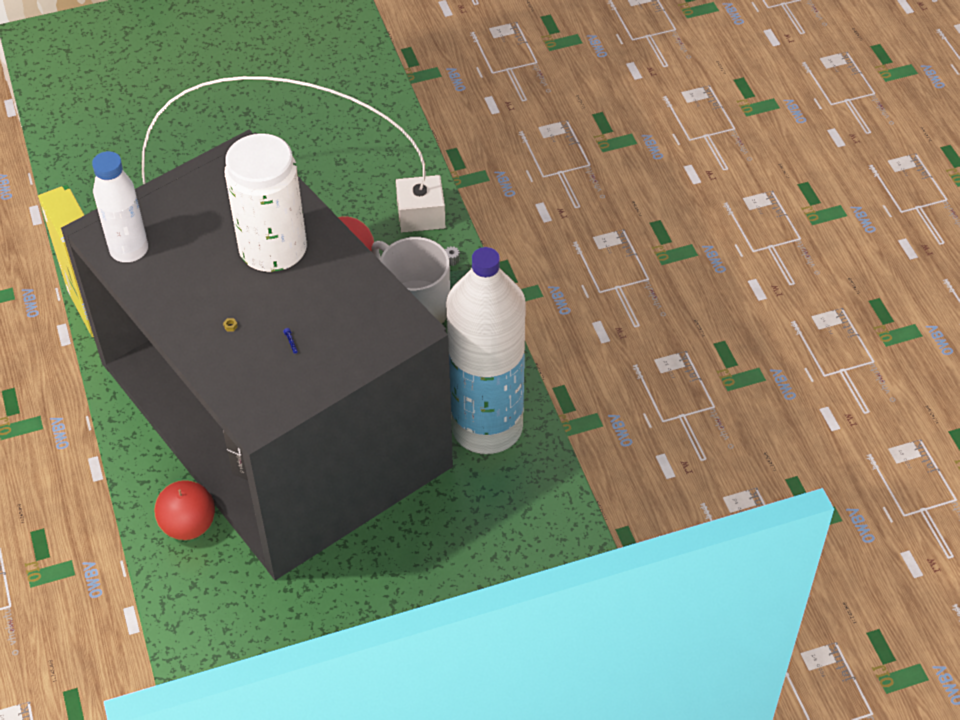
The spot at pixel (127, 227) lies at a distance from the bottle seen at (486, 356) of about 0.42m.
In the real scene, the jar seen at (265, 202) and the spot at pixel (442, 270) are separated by 0.42m, point to point.
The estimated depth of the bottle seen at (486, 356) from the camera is 1.91m.
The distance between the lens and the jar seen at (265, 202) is 1.81m.
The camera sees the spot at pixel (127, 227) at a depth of 1.87m.
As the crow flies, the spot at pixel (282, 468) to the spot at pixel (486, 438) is 0.31m.
